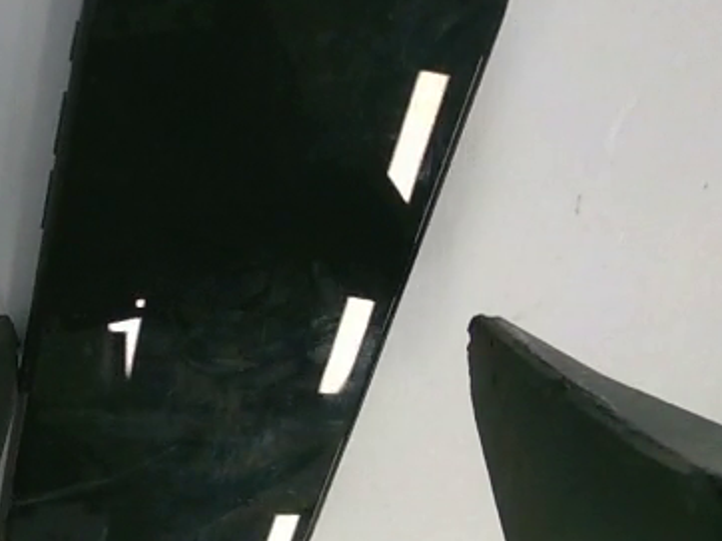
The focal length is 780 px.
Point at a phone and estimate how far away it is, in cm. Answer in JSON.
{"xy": [286, 34], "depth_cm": 13.0}
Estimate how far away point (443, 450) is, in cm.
18.8
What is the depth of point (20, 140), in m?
0.136
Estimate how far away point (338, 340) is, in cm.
15.8
